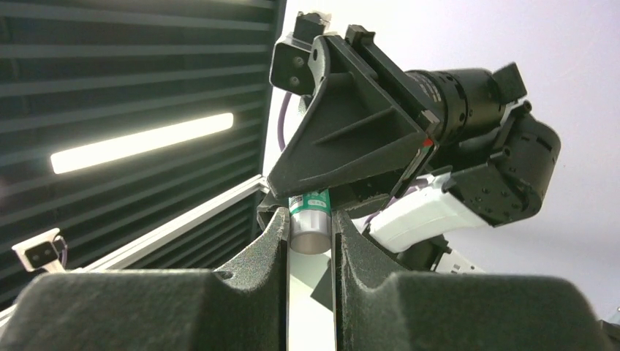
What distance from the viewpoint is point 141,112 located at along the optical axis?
232.8cm

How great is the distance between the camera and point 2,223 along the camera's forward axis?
1.924 metres

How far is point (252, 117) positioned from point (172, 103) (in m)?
0.953

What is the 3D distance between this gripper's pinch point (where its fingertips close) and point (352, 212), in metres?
0.045

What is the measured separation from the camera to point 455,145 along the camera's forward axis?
27.9cm

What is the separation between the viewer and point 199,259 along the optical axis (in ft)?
11.860

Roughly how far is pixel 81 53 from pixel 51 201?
0.991 meters

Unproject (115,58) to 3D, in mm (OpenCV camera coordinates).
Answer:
(-1306, -786, 2041)

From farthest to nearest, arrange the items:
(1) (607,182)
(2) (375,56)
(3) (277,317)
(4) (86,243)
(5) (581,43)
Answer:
(4) (86,243) → (1) (607,182) → (5) (581,43) → (2) (375,56) → (3) (277,317)

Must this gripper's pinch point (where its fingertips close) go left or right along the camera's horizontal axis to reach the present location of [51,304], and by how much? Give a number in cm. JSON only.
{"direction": "left", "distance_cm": 2.5}

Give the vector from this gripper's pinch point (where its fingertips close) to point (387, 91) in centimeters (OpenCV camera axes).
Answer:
(4.5, -7.8, 4.0)

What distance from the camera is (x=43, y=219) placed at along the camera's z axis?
6.924 ft

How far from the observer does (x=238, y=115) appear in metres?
3.146

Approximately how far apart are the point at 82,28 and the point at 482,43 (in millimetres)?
2203

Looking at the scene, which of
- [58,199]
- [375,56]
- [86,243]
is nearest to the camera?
[375,56]

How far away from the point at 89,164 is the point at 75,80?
0.522 m

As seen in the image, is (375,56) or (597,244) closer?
(375,56)

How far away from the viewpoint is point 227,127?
113.69 inches

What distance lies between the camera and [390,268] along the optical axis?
84 mm

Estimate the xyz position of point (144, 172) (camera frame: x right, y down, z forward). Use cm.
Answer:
(-138.2, -6.1, 254.2)

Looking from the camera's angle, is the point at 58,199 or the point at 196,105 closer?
the point at 58,199

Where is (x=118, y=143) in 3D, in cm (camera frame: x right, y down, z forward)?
(-132.9, -24.3, 212.2)

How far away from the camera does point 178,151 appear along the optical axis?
2748mm

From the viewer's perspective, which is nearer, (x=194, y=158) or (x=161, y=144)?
(x=161, y=144)

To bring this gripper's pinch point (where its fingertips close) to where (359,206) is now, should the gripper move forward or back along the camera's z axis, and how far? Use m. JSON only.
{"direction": "forward", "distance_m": 0.036}

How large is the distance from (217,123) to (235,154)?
2.245ft

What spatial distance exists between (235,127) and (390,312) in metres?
3.272
